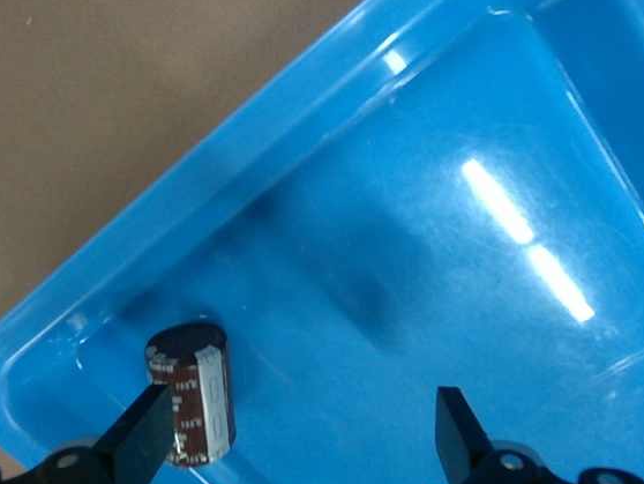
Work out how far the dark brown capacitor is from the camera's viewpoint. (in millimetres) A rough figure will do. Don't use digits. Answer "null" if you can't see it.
One hundred fifty-seven millimetres
